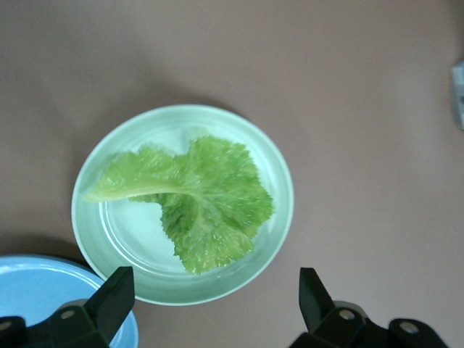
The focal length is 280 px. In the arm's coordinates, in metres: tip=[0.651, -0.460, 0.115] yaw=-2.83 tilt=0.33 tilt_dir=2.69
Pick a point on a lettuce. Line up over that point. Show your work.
Lettuce: at (210, 193)
Going straight down, the gripper lands at: (195, 210)
Error right in the image ≈ 0.015 m
Error up in the image ≈ 0.013 m
Image right, in the arm's axes = (cos(yaw), sin(yaw)) = (cos(-2.83), sin(-2.83)) = (-0.952, -0.307)
Image up, in the arm's axes = (-sin(yaw), cos(yaw)) = (0.307, -0.952)
Move = error right · image right + error up · image up = 0.015 · (-0.952, -0.307) + 0.013 · (0.307, -0.952) = (-0.010, -0.017) m
Goal = tip + move = (0.651, -0.460) + (-0.010, -0.017) = (0.641, -0.477) m
Distance to move = √((-0.010)² + (-0.017)²) = 0.01972 m
Lined up already (within 0.02 m)? 0.01972 < 0.02, so yes
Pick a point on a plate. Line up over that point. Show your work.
Plate: at (118, 233)
Going straight down, the gripper lands at: (195, 210)
Error right in the image ≈ -0.073 m
Error up in the image ≈ -0.021 m
Image right, in the arm's axes = (cos(yaw), sin(yaw)) = (cos(-2.83), sin(-2.83)) = (-0.952, -0.307)
Image up, in the arm's axes = (-sin(yaw), cos(yaw)) = (0.307, -0.952)
Move = error right · image right + error up · image up = -0.073 · (-0.952, -0.307) + (-0.021) · (0.307, -0.952) = (0.063, 0.042) m
Goal = tip + move = (0.651, -0.460) + (0.063, 0.042) = (0.714, -0.418) m
Distance to move = √(0.063² + 0.042²) = 0.076 m
Lined up already (within 0.02 m)? 0.076 ≥ 0.02, so no
